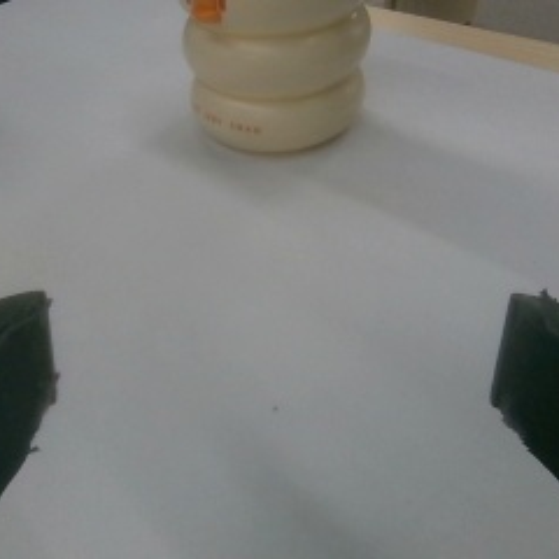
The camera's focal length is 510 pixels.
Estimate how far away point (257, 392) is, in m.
0.184
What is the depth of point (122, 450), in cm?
17.1
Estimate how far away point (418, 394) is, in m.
0.178
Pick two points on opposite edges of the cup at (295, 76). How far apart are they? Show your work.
True size ≈ 9.6 cm
Endpoints: (192, 76), (362, 76)
Size in the image = 362 − 192 = 170 px
